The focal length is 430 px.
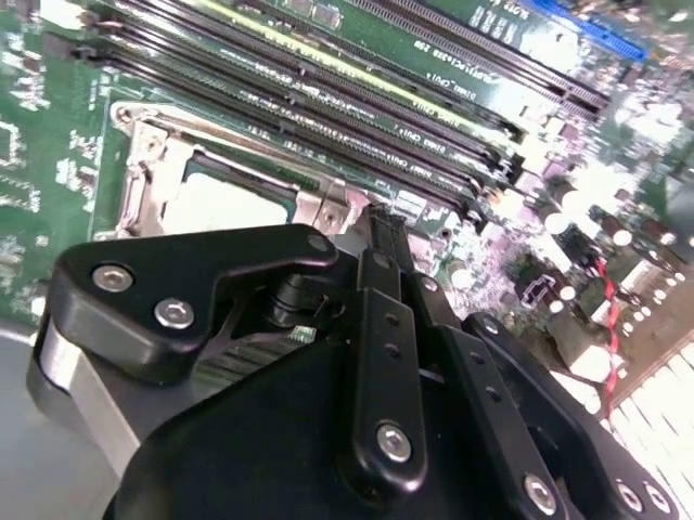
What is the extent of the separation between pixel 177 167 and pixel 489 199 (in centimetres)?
11.1

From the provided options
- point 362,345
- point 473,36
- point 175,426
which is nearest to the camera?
point 175,426

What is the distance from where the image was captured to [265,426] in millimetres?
65

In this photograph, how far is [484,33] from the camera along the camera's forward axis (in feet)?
0.43

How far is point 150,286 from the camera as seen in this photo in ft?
0.25

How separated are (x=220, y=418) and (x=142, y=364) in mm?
17

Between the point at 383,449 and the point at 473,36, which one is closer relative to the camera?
the point at 383,449

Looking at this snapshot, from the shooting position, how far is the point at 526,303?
17.2 centimetres

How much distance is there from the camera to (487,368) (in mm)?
93

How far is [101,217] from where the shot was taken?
6.78 inches

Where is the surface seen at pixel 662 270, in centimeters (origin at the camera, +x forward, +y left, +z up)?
(15.9, -11.8, -0.5)

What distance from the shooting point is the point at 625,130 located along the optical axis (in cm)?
14.8

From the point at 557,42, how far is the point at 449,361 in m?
0.11

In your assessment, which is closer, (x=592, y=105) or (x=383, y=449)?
(x=383, y=449)

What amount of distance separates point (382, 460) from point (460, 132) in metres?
0.12

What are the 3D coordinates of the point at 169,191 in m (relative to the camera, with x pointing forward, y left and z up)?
(0.158, 0.065, 0.024)

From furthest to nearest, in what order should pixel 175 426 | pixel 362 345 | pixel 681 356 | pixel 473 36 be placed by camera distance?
pixel 681 356 > pixel 473 36 > pixel 362 345 > pixel 175 426

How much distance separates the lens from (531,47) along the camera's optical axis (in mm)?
136

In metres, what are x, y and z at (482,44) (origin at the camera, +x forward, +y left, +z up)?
(0.131, -0.042, 0.065)

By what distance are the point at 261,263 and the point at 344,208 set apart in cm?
7.1

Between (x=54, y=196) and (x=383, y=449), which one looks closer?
(x=383, y=449)

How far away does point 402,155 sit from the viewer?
153 millimetres

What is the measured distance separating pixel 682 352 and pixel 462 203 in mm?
93
